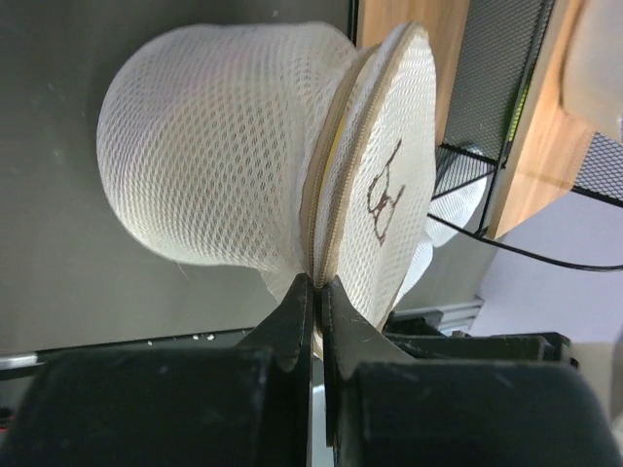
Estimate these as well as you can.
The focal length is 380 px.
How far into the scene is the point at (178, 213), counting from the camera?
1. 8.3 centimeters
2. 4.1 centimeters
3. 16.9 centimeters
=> 3
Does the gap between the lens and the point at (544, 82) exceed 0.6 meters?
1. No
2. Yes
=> 1
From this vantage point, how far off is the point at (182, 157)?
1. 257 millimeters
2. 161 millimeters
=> 2
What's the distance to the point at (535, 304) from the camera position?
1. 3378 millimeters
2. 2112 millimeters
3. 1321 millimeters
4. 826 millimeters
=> 4
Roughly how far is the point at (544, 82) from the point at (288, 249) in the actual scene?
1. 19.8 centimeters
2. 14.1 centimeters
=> 1
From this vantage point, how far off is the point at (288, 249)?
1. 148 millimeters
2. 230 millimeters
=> 1
